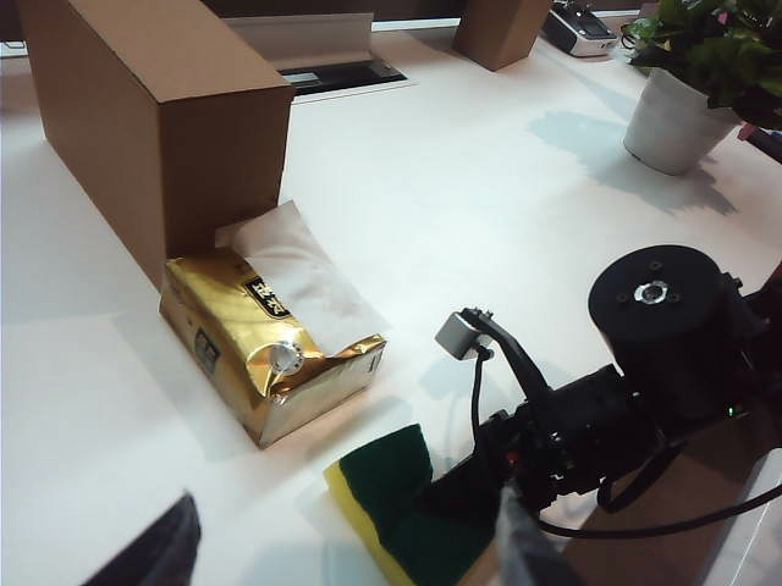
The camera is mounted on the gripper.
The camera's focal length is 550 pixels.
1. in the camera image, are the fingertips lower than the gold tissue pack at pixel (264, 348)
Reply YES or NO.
YES
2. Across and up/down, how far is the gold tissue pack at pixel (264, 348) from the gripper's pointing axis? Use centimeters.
8.0 centimeters to the left, then 12.2 centimeters down
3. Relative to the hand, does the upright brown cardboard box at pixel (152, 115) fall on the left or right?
left
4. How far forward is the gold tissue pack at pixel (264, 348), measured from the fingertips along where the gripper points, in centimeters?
approximately 22.7 centimeters
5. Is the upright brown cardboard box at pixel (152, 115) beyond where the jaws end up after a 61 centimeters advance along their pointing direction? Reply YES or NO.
NO
